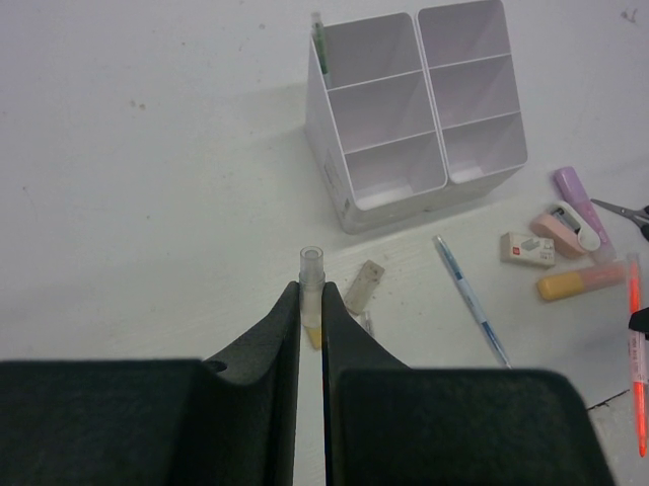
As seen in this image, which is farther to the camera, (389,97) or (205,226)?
(205,226)

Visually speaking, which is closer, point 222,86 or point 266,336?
point 266,336

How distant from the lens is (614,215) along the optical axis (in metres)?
0.465

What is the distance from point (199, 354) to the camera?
1.184ft

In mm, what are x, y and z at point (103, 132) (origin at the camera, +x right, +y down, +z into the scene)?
(-242, -122, 417)

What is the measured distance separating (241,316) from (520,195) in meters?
0.340

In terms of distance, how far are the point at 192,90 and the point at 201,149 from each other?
0.078m

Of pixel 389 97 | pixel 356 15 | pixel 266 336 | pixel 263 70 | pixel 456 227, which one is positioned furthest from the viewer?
pixel 356 15

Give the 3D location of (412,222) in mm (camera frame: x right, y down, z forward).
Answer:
(88, -26, 428)

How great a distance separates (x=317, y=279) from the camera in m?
0.138

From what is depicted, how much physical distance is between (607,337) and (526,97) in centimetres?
30.6

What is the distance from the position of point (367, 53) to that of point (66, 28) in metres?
0.356

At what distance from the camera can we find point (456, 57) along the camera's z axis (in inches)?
16.17

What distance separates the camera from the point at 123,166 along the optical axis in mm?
408

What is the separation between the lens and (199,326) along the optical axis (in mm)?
368

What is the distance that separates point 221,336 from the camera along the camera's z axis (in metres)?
0.367

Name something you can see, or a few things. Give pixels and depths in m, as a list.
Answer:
- white six-compartment organizer (416, 111): 0.380 m
- pale eraser (363, 287): 0.388 m
- orange marker (580, 281): 0.414 m
- white eraser (525, 248): 0.419 m
- pink eraser (563, 228): 0.423 m
- blue-and-white pen (472, 304): 0.404 m

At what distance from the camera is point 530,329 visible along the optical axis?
40.7 cm
